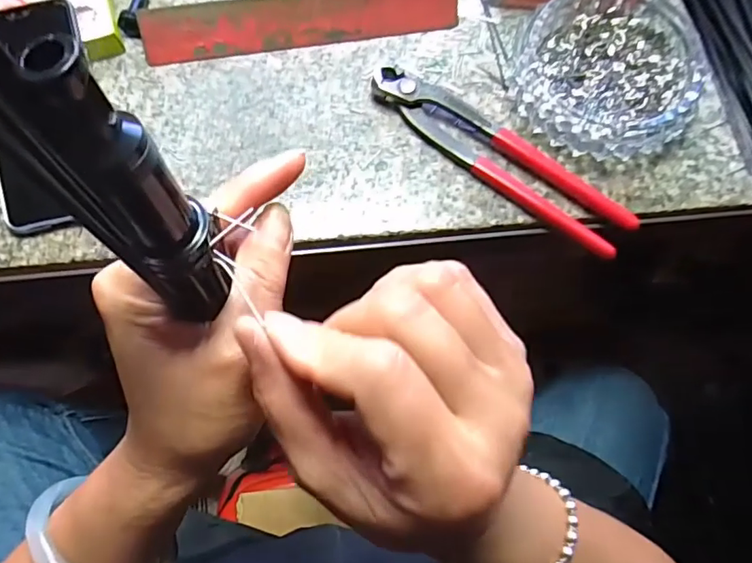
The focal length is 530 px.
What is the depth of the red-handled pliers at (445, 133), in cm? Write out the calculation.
Opposite edges: (371, 81), (617, 251)
Real size across the line of sight ≈ 20.3 cm
Size in pixels = sqrt((617 - 371)^2 + (251 - 81)^2) = 299 px
Distance from the camera = focal length * real size / size in pixels = 530 * 20.3 / 299 = 36.0 cm
